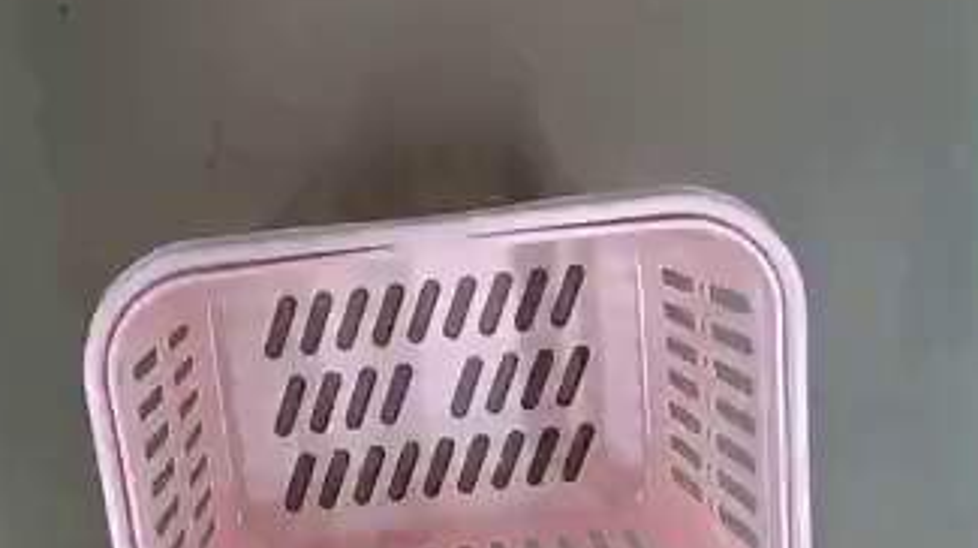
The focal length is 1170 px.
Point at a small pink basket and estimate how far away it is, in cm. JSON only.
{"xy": [461, 462], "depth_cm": 61.2}
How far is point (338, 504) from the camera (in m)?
0.618
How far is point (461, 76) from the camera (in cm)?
56.6
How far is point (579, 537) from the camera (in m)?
0.590
